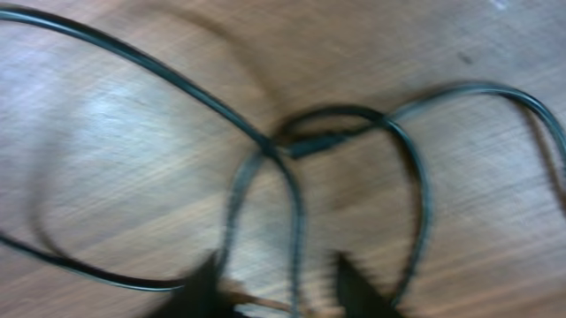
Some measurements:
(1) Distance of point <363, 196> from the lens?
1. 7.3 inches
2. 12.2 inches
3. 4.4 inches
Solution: 3. 4.4 inches
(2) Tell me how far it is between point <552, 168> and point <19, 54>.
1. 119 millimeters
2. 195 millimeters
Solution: 2. 195 millimeters
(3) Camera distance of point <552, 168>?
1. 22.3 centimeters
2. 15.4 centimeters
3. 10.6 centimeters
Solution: 3. 10.6 centimeters
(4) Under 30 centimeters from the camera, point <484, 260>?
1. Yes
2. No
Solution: 1. Yes
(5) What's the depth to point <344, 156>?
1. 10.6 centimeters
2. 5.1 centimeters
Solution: 1. 10.6 centimeters
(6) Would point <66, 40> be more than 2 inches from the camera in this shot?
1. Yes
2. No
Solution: 1. Yes
